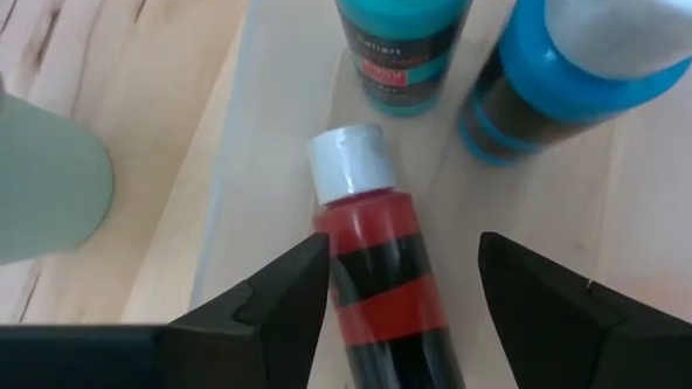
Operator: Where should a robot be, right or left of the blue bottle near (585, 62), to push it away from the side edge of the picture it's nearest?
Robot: right
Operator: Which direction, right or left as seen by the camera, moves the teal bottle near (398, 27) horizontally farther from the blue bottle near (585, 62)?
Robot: left
